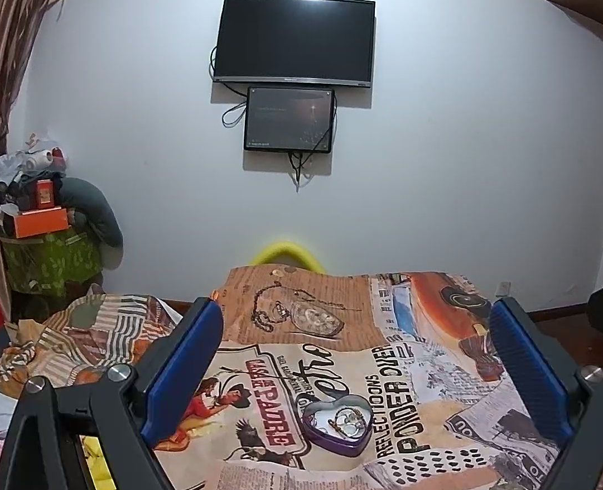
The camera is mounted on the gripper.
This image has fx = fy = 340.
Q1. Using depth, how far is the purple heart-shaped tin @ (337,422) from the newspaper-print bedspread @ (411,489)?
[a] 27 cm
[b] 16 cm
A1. [b] 16 cm

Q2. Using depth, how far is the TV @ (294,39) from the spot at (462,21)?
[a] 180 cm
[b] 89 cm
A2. [b] 89 cm

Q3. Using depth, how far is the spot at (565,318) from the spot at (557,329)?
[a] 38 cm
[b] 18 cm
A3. [b] 18 cm

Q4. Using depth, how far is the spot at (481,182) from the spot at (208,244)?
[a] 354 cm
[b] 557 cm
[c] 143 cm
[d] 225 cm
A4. [c] 143 cm

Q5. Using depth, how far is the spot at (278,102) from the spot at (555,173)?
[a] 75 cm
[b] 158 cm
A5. [b] 158 cm

